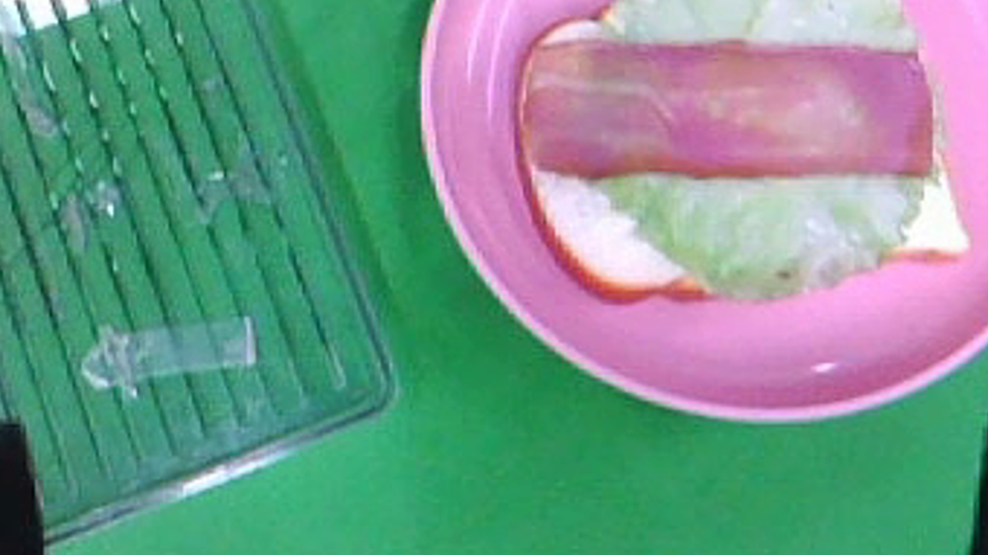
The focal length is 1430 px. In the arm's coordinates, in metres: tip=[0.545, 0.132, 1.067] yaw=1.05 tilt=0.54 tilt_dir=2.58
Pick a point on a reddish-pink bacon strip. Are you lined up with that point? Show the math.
Reddish-pink bacon strip: at (608, 106)
Where the gripper would land: (448, 425)
Offset right in the picture ≈ 0.048 m
Offset up in the picture ≈ 0.099 m
Picture right, in the arm's axes = (cos(yaw), sin(yaw)) = (cos(1.05), sin(1.05)) = (0.498, 0.867)
Picture up, in the arm's axes = (-sin(yaw), cos(yaw)) = (-0.867, 0.498)
Move = offset right × picture right + offset up × picture up = 0.048 × (0.498, 0.867) + 0.099 × (-0.867, 0.498) = (-0.062, 0.091) m
Goal = tip + move = (0.545, 0.132) + (-0.062, 0.091) = (0.483, 0.223) m
Distance to move = √((-0.062)² + 0.091²) = 0.110 m
Lined up (within 0.02 m)? 0.110 ≥ 0.02, so no
